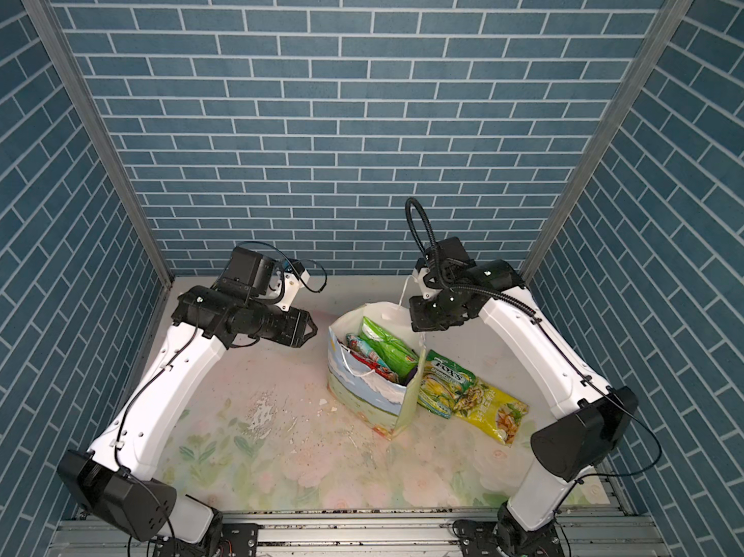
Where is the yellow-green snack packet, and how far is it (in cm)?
(481, 404), 91.3 cm
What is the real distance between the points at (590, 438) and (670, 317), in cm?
47.8
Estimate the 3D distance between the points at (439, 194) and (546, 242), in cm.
39.9
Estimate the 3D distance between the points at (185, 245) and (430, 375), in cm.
82.5
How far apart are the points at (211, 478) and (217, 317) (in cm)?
53.2
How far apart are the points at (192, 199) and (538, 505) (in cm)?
105.3
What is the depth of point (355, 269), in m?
1.254
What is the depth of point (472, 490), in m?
0.827
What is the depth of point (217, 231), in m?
1.131
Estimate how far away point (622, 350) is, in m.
0.860
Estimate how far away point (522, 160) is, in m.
0.961
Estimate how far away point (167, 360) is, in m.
0.452
